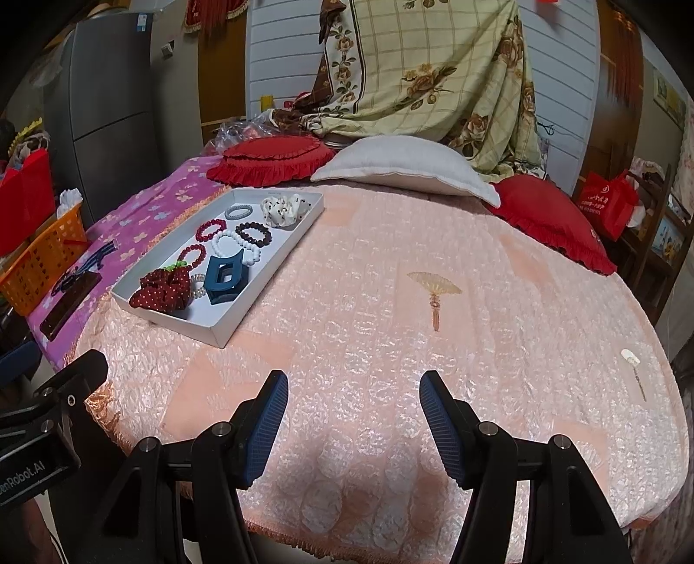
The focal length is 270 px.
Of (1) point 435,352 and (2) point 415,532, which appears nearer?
(2) point 415,532

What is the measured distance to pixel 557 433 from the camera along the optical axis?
0.19 meters

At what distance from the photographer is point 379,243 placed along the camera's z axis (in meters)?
0.41

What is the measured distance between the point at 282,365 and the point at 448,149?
2.116 ft

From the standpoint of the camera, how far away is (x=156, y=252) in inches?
13.18

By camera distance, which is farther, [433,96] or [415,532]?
[433,96]

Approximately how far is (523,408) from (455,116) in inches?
39.67

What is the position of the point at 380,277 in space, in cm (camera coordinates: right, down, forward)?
(4.1, -4.0, 34.7)

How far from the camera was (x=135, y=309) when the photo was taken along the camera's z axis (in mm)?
257

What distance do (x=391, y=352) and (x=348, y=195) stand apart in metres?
0.40

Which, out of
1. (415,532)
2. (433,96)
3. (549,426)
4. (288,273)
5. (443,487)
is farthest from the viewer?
(433,96)

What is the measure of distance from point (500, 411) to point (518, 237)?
422 mm

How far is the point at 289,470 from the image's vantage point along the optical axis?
174mm

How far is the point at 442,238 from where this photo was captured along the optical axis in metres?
0.43

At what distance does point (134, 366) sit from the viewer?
21.8 centimetres

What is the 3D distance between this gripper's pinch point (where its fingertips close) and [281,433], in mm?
109

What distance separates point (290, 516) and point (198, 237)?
1.379ft

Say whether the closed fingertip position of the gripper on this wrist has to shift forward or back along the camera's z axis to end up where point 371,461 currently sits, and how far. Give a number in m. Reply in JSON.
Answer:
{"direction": "forward", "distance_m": 0.054}

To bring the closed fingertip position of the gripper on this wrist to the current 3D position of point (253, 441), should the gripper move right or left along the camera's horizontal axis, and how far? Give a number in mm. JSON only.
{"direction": "left", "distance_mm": 30}

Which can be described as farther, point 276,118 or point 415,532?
point 276,118

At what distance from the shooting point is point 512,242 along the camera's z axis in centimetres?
45.3

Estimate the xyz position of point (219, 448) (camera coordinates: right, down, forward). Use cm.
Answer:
(-3.8, 4.1, 6.3)

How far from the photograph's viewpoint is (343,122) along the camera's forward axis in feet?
2.80

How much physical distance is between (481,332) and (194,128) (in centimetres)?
182.8

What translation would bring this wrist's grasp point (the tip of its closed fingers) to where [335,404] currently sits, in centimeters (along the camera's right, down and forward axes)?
(-1.3, 4.6, 9.0)

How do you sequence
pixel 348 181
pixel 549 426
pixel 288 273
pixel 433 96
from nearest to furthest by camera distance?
1. pixel 549 426
2. pixel 288 273
3. pixel 348 181
4. pixel 433 96

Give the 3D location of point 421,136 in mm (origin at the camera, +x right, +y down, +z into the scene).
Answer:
(268, -634, 819)
